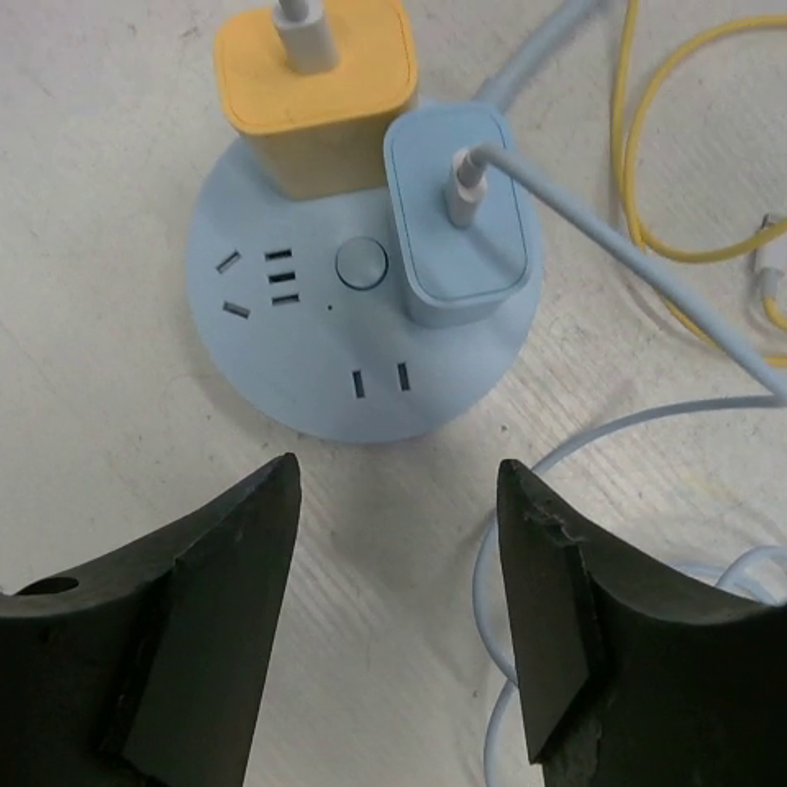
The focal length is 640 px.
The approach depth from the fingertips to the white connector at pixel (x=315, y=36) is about 0.050 m.
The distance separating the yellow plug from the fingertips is 0.078 m.
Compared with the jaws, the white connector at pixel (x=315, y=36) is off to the left.
